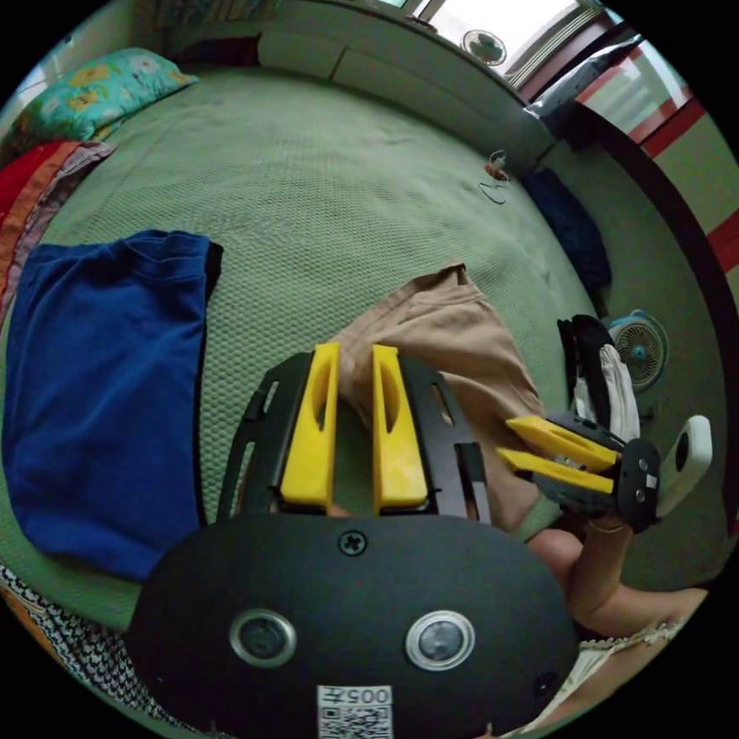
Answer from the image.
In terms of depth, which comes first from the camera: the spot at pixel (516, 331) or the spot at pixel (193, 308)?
the spot at pixel (193, 308)
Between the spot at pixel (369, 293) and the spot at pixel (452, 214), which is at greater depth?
the spot at pixel (452, 214)
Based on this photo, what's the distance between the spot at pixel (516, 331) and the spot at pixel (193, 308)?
approx. 56.9 cm
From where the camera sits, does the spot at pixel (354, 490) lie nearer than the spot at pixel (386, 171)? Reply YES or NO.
YES
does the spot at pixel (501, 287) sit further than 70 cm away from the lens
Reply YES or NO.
NO
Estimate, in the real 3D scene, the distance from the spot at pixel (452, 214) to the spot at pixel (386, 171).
approx. 19.7 cm
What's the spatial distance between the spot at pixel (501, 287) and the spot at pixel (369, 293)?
approx. 36.8 cm
